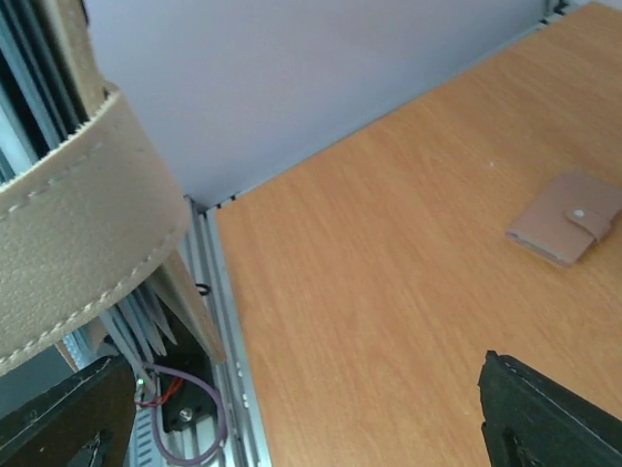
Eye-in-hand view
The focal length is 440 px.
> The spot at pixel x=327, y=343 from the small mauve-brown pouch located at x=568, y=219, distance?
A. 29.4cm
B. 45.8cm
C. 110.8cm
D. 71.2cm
A
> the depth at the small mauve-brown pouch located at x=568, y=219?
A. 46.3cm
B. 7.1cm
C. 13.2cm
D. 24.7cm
A
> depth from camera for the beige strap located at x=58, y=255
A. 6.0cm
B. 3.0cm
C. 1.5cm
A
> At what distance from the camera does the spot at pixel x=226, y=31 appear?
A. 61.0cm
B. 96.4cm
A
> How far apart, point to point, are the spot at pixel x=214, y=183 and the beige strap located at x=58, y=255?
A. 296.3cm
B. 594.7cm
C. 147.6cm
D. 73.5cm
D
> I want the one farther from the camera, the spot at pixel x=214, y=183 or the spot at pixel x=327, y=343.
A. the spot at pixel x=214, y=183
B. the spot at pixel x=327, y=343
A
